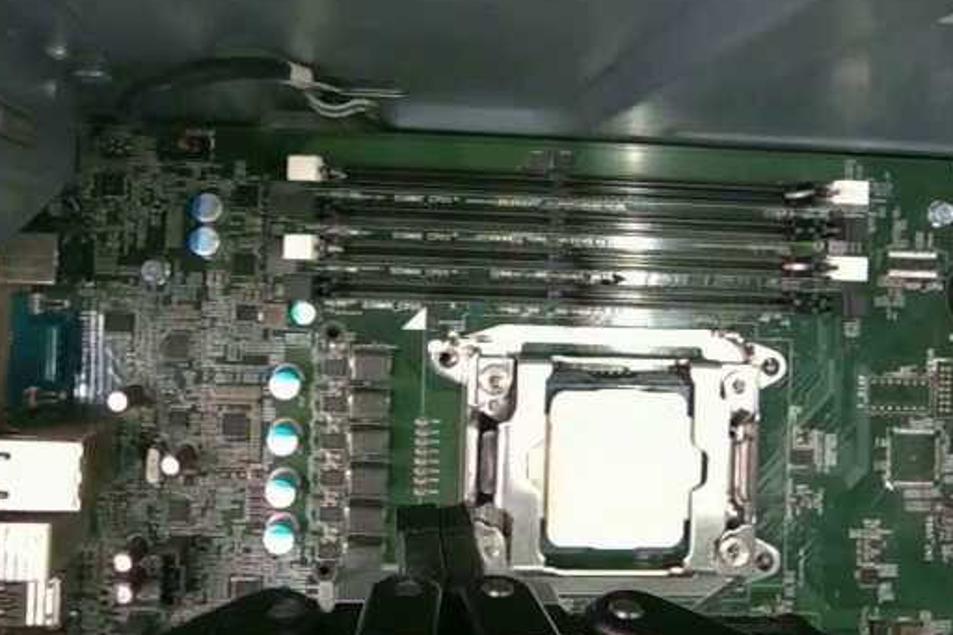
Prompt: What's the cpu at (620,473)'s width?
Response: I'd put it at 4.4 cm.

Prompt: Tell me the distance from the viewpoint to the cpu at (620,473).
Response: About 20.2 cm from the camera.

